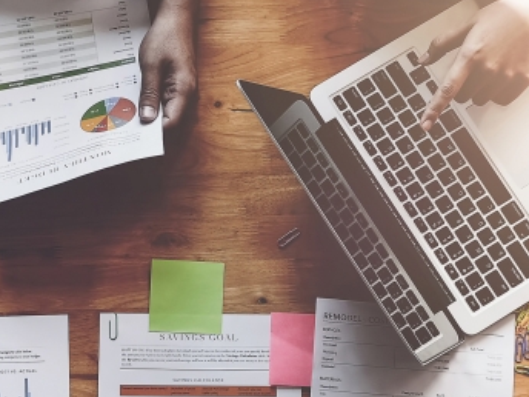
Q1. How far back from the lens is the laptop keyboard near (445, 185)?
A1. 0.953 m

